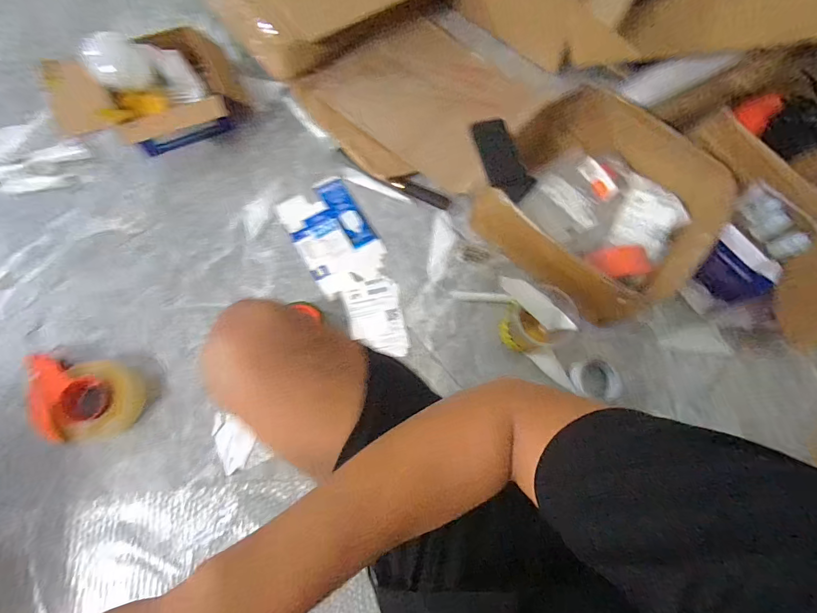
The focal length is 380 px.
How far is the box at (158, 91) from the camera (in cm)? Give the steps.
Endpoints: (46, 95), (247, 95)
Physical size: about 43.8 cm
Apparent size = 247 - 46 = 201 px
Distance from the camera = focal length * physical size / apparent size = 380 * 43.8 / 201 = 82.8 cm
